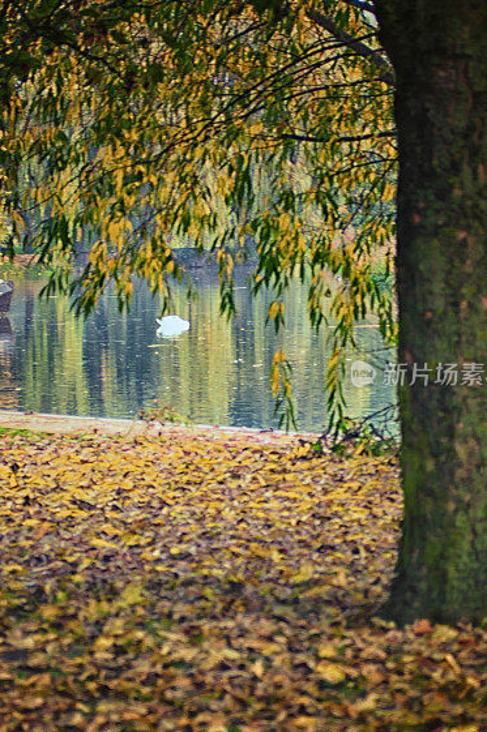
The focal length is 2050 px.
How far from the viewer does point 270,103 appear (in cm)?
1330

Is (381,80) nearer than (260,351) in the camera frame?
Yes

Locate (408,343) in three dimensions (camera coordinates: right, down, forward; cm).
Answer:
(72, -10, 898)

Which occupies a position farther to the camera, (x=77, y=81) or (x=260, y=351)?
(x=260, y=351)

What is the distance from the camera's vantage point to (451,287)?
8.71m

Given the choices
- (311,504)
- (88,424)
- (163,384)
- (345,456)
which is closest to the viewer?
(311,504)

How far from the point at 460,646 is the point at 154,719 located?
1.48m

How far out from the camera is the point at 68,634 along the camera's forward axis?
992 cm

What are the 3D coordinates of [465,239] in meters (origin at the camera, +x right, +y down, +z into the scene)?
(0.94, -0.54, 8.70)

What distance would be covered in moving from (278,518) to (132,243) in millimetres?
2353

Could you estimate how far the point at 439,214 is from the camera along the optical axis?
8674 mm

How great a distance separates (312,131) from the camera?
46.4ft

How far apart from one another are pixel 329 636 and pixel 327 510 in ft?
18.4

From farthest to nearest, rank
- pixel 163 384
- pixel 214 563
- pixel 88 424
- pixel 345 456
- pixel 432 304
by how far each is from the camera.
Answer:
pixel 163 384 → pixel 88 424 → pixel 345 456 → pixel 214 563 → pixel 432 304

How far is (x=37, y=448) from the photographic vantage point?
21.2 m

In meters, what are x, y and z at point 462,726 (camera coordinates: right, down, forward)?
(0.78, 1.28, 7.28)

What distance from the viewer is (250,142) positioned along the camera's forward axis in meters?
13.5

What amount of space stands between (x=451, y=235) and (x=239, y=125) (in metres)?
4.77

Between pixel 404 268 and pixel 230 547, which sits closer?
pixel 404 268

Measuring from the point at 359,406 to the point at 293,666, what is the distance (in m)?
23.2

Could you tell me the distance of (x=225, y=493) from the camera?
16778 millimetres

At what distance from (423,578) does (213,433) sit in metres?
13.8

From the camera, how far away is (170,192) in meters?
13.8
